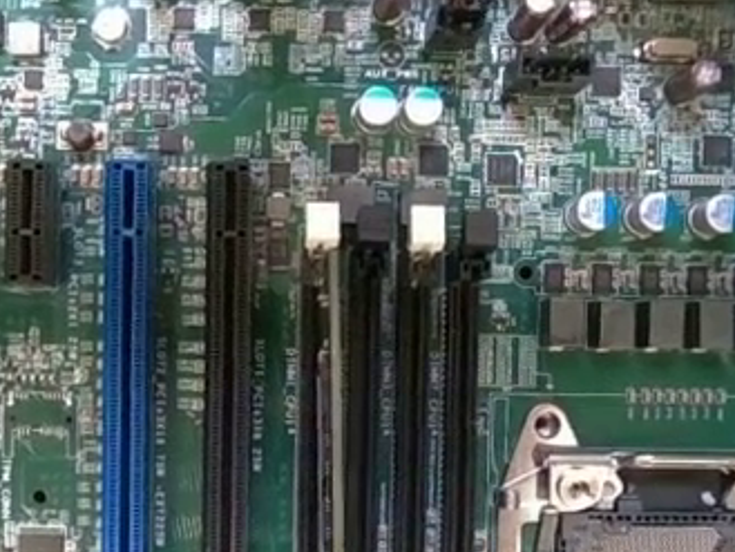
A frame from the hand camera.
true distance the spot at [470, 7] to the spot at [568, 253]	5 cm.
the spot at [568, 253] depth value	19 cm.
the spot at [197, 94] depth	19 cm.
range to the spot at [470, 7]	18 cm.
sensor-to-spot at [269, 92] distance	19 cm.
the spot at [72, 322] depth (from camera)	18 cm.
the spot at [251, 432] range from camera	18 cm.
